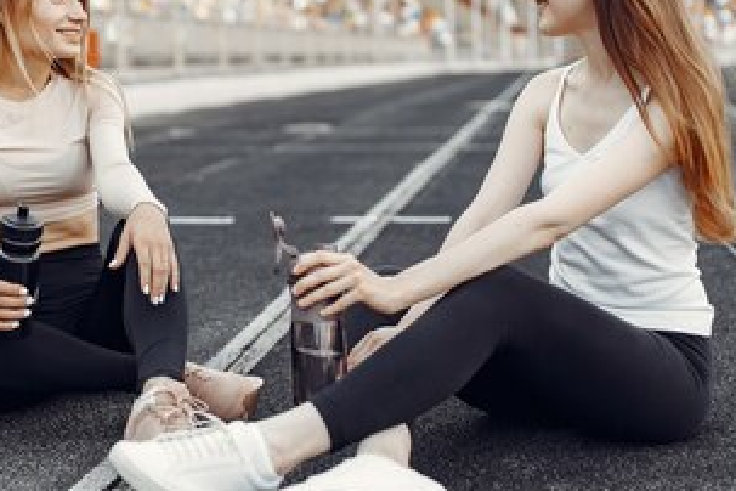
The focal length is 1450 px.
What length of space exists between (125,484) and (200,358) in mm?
1511

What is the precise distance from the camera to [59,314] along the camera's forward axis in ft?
13.1

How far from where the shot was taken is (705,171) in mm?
3538

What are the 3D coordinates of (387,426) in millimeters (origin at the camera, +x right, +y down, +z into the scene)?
(39, 375, 3042)

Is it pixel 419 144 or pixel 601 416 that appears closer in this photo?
pixel 601 416

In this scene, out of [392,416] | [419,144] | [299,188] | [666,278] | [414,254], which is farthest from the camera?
[419,144]

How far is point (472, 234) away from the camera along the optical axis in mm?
3551

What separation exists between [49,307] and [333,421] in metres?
1.28

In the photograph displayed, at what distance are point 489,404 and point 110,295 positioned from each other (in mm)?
1078

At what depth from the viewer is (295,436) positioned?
2997 mm

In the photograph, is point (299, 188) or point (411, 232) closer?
point (411, 232)

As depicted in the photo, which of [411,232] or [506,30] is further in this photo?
[506,30]

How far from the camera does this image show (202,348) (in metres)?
5.01

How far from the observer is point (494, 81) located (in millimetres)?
41295

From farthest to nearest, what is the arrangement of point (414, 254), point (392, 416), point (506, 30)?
point (506, 30)
point (414, 254)
point (392, 416)

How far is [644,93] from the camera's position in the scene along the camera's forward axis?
353 centimetres

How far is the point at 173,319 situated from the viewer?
370 centimetres

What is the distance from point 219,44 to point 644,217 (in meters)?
28.3

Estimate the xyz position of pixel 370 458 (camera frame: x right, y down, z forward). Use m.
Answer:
(0.00, 0.43, 2.98)

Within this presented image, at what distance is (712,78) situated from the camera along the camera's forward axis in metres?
3.56

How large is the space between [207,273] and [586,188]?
351 cm

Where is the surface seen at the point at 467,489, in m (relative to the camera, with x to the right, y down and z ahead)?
(0.22, 0.54, 3.28)

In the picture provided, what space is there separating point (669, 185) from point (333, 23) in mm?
41866
